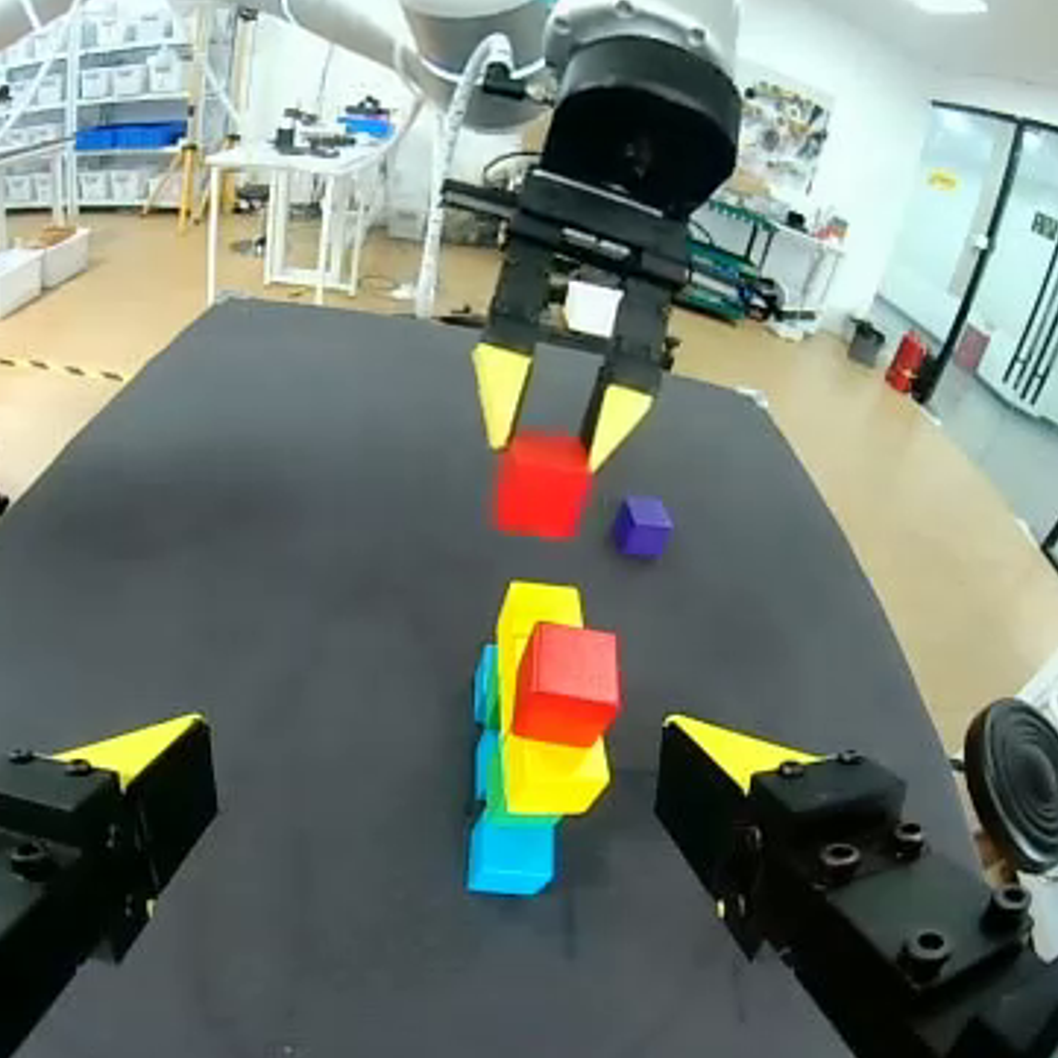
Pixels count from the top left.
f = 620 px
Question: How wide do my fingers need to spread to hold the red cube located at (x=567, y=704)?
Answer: 3.3 centimetres

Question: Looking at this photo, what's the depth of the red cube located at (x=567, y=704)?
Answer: 18.9 centimetres

